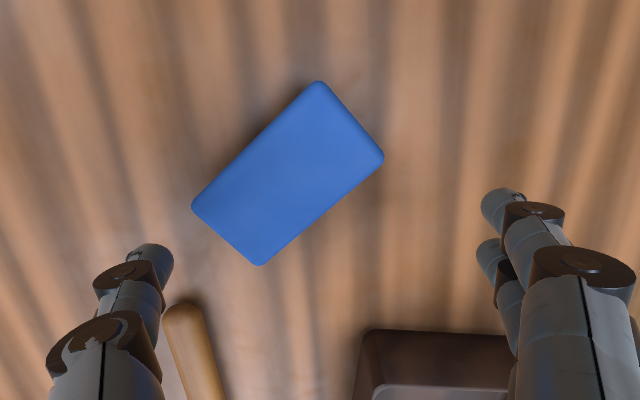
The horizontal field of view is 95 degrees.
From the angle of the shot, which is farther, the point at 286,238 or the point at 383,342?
the point at 383,342

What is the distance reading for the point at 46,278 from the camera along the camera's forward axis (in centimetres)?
19.0

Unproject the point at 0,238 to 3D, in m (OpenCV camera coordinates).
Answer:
(-0.196, 0.024, 0.180)

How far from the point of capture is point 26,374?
21.7 cm

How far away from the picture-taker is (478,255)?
12.6cm

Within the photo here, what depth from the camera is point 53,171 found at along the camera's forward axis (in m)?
0.17

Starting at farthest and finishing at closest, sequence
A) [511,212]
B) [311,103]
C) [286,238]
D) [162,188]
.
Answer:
1. [162,188]
2. [286,238]
3. [311,103]
4. [511,212]

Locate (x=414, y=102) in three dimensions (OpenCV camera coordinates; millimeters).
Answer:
(51, -52, 157)

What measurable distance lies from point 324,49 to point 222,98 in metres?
0.06

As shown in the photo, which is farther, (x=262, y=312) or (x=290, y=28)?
(x=262, y=312)

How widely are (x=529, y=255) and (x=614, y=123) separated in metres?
0.15

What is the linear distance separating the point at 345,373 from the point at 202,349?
0.348 ft

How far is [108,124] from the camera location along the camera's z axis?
15.8cm

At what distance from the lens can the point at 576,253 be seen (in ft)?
0.23

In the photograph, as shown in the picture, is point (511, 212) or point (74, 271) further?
point (74, 271)

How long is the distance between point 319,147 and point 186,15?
92mm

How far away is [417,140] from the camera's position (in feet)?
0.54

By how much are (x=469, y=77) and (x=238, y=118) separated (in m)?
0.12

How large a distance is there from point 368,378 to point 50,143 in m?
0.23

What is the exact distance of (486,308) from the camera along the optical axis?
203 mm

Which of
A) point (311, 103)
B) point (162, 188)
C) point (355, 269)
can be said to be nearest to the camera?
point (311, 103)

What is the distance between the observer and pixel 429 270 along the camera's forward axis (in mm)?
192

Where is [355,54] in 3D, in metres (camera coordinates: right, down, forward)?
(0.018, -0.074, 0.148)
